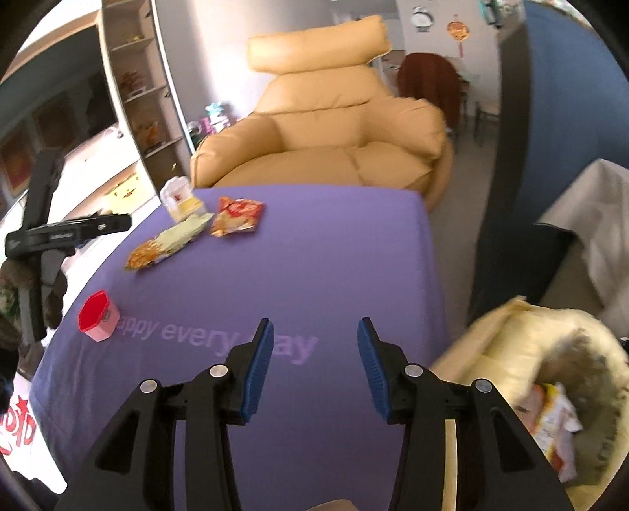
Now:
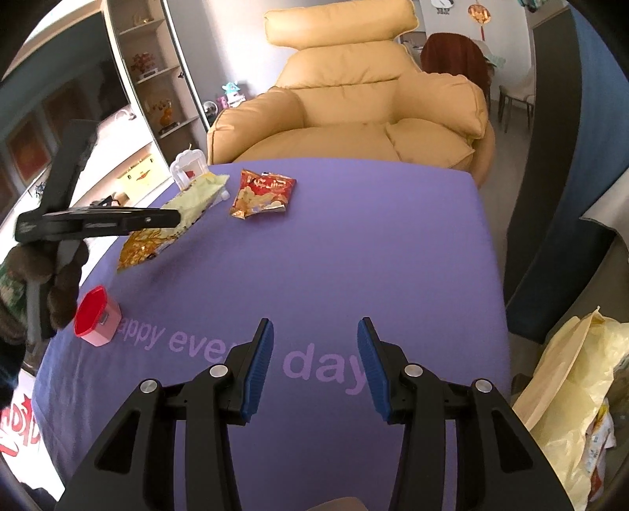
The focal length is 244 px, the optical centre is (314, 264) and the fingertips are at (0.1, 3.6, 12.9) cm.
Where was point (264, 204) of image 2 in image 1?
[238, 225]
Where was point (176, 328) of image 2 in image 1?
[167, 322]
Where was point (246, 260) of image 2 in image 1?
[223, 269]
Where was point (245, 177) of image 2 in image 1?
[223, 203]
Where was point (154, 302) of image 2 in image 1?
[149, 303]
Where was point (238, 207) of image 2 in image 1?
[217, 227]
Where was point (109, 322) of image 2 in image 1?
[111, 319]
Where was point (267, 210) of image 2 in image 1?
[240, 230]
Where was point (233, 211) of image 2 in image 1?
[213, 231]
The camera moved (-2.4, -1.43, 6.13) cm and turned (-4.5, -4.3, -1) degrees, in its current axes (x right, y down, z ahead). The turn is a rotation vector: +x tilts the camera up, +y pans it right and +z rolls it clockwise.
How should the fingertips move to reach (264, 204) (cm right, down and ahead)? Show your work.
Match in image 1: (238, 225)
Lens distortion: small
Without the rotation = (238, 225) rotated by (4.5, 4.3, 1) degrees = (257, 205)
Disparity in x = 257 − 264 = -7 px, too small to triangulate
Estimated depth ≈ 26.1 cm
Right of the camera ≈ -5.6 cm
Down from the camera ≈ -6.7 cm
Offset = (right, down, depth) − fingertips = (-5.6, -6.7, 26.1) − (0.1, 3.6, 12.9) = (-5.7, -10.3, 13.2) cm
Is that point where the fingertips would close? no
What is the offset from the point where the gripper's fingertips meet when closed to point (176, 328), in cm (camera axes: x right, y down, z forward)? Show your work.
Match in image 1: (167, 322)
Lens distortion: significant, but it mostly cancels in the depth
Without the rotation = (167, 322) rotated by (4.5, 4.3, 1) degrees = (192, 298)
Disparity in y = 298 − 328 = -30 px
Pixels from centre = 298 − 264 = 34 px
Depth = (focal length × move down − pixels from centre × move ahead) / disparity = (244 × (-1.43) − 34 × 6.13) / (-30) = (-348.92 − 208.42) / (-30) = -557.34 / (-30) = 18.6 cm
Right of the camera ≈ -12.3 cm
Down from the camera ≈ 5.7 cm
Offset = (right, down, depth) − fingertips = (-12.3, 5.7, 18.6) − (0.1, 3.6, 12.9) = (-12.4, 2.1, 5.7) cm
Is that point where the fingertips would close? no
